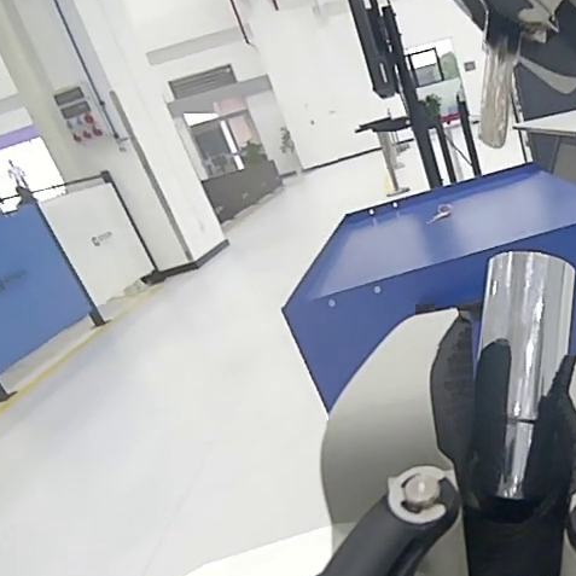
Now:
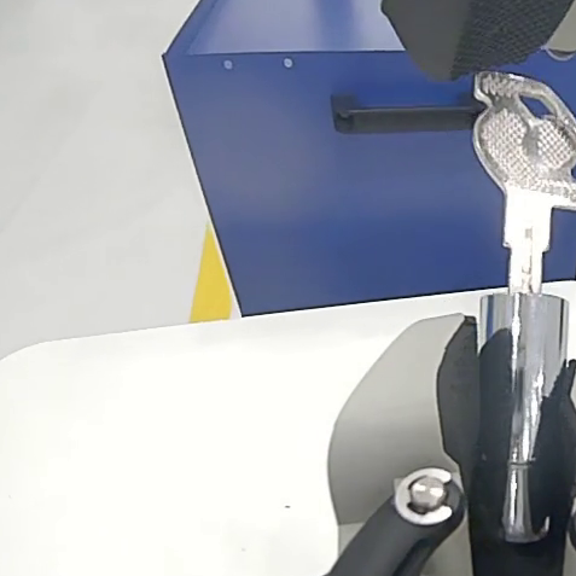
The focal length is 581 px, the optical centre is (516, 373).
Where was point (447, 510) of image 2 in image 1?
moved
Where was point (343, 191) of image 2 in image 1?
hidden
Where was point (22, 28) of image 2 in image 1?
[206, 313]
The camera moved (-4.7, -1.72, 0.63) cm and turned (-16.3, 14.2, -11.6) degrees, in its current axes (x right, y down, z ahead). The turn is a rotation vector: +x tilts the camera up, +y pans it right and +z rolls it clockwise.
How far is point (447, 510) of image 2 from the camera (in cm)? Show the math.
Match in image 1: it moved, so can't triangulate
Depth by eye ≈ 9.2 cm
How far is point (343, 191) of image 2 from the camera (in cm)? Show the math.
Match in image 1: hidden, so can't triangulate
Depth by eye ≈ 58.1 cm
